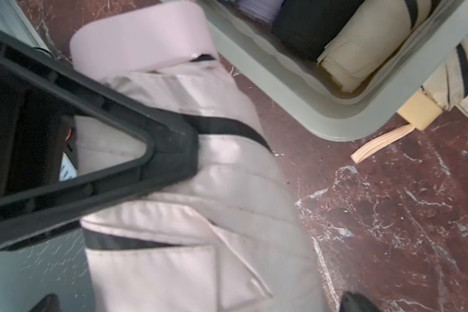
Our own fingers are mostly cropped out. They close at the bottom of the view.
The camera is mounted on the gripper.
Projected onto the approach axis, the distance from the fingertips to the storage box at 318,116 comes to 116mm.
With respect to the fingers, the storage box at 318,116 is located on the right.
